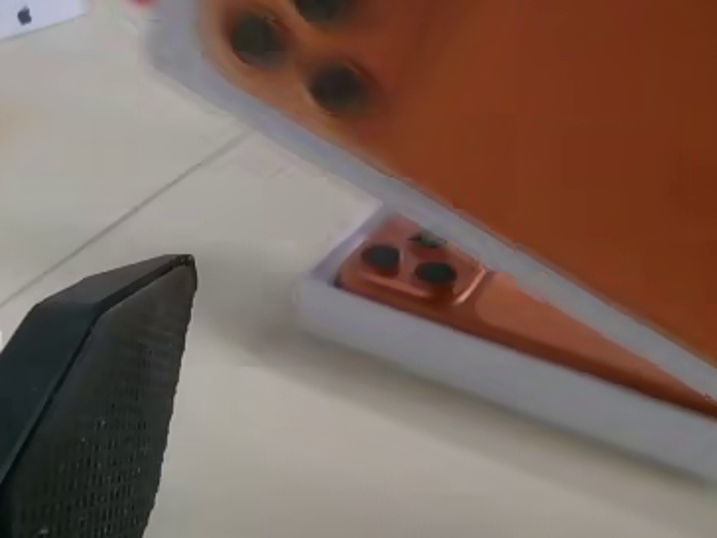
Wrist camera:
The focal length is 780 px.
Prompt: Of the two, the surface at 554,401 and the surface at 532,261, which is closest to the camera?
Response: surface at 532,261

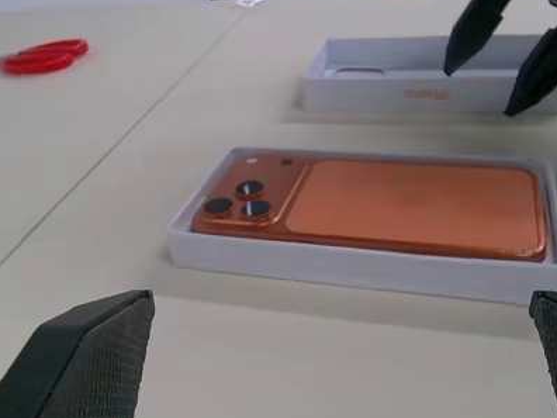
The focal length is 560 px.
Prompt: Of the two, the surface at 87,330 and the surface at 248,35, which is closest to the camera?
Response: surface at 87,330

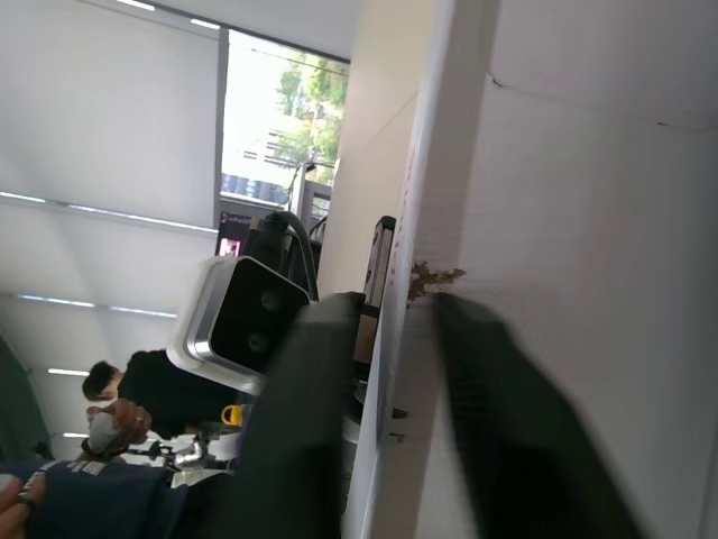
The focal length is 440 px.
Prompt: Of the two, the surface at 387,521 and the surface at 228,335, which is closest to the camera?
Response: surface at 387,521

